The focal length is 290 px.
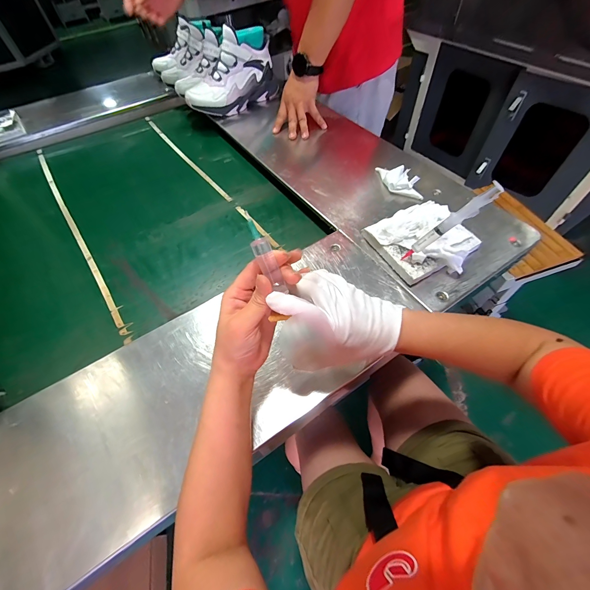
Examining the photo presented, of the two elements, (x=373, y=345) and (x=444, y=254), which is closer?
(x=373, y=345)

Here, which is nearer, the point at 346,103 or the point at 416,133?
the point at 346,103

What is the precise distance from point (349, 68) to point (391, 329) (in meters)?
0.821

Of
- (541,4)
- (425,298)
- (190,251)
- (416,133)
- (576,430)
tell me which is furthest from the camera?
(416,133)

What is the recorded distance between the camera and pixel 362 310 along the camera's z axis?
316 mm

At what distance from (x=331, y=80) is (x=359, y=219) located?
1.787ft

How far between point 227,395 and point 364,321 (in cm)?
16.1

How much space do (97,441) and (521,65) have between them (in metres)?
1.800

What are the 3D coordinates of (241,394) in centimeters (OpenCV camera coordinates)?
(-5.7, 10.6, 31.2)

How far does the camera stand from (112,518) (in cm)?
32.8

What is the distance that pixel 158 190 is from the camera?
2.309 feet

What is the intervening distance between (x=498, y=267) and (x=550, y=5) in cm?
117.6

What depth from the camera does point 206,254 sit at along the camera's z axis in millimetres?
581

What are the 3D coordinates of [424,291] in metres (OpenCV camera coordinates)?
(0.210, -0.005, 0.476)

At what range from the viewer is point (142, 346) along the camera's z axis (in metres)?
0.435

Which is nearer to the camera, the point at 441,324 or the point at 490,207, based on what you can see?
the point at 441,324

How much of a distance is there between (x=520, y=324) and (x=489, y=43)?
59.18 inches

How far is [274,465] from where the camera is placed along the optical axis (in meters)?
1.003

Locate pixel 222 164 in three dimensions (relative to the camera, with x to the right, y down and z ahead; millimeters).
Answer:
(-189, -341, 766)

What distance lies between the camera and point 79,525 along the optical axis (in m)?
0.327

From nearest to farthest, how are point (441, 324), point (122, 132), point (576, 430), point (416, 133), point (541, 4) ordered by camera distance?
1. point (576, 430)
2. point (441, 324)
3. point (122, 132)
4. point (541, 4)
5. point (416, 133)

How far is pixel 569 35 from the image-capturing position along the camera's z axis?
99.8cm

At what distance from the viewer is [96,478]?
35.0 cm
